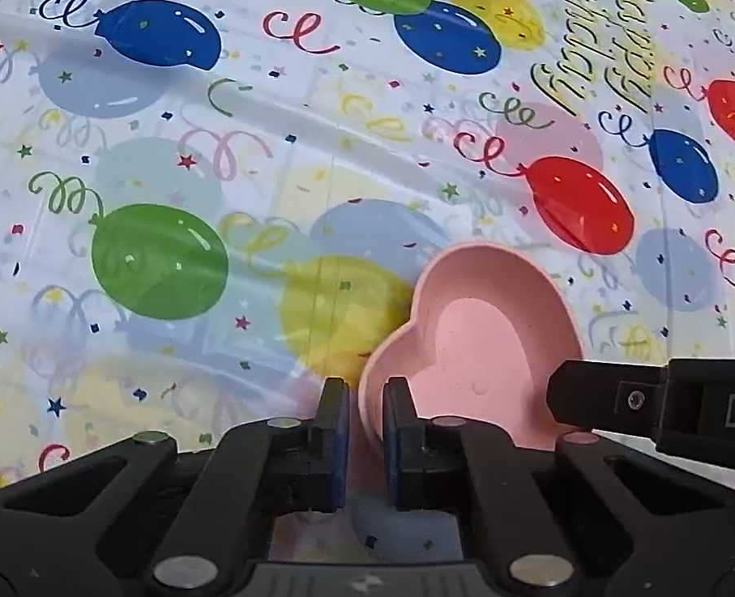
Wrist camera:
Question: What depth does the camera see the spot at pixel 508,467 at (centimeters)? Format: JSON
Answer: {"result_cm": 8.8}

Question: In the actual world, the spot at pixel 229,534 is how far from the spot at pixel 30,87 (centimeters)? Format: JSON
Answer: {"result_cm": 19.0}

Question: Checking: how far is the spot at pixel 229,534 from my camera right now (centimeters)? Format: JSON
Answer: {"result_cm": 6.9}

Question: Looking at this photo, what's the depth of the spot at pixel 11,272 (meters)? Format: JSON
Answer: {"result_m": 0.166}

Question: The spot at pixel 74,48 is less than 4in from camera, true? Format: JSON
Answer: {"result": false}

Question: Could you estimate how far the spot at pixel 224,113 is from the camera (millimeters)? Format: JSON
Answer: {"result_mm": 203}

